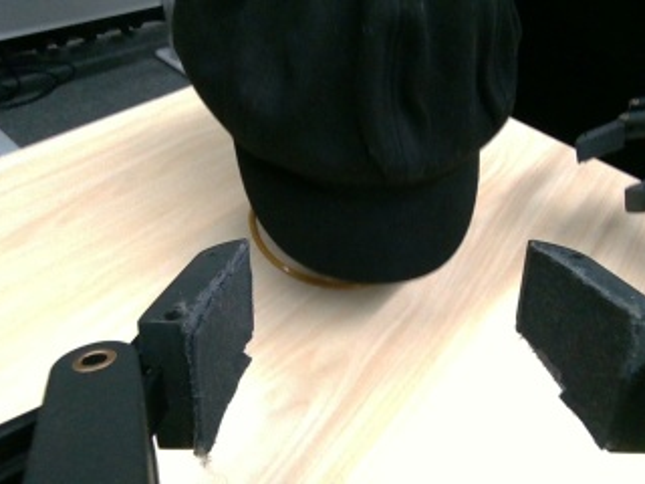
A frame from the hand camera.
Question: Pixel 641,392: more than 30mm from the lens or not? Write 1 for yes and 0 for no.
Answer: 1

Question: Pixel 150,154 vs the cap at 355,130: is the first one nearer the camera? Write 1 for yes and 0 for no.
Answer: 0

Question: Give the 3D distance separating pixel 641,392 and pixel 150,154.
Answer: approximately 451mm

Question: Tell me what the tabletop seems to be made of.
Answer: The tabletop looks like light wood or a wood-grain laminate.

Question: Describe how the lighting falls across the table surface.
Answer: Bright, washed out near the front.

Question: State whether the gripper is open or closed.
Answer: It is open.

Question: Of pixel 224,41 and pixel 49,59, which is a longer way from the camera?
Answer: pixel 49,59

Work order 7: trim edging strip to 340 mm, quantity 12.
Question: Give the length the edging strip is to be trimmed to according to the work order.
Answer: The edging strip is to be trimmed to 340 mm.

